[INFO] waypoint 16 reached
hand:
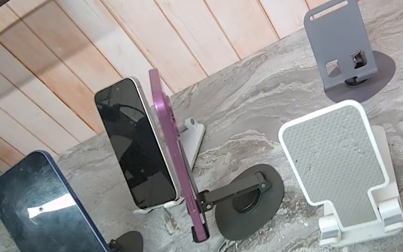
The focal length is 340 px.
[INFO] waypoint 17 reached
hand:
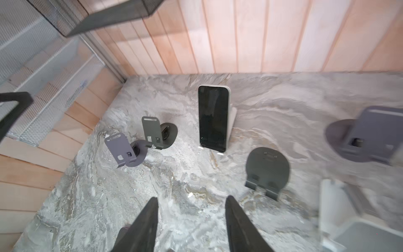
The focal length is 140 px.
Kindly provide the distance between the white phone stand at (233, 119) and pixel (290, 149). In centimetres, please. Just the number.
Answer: 14.1
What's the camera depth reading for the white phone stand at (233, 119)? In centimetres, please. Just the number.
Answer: 37.6
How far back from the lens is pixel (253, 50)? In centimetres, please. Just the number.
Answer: 39.2
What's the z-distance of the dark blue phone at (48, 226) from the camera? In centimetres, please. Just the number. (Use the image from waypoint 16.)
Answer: 39.2
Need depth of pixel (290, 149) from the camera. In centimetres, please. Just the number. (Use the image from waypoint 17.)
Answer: 30.2
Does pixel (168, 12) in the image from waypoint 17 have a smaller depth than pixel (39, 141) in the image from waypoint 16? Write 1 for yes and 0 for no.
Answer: 1
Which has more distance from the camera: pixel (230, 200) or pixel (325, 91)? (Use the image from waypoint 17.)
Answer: pixel (325, 91)
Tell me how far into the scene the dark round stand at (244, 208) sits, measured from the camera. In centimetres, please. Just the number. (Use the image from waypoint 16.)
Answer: 35.3
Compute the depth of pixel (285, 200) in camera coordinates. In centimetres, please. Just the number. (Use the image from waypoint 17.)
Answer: 26.2
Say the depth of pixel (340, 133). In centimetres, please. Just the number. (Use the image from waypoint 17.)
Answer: 28.6
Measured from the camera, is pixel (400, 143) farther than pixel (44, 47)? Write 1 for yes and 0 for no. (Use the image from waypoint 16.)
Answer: 0
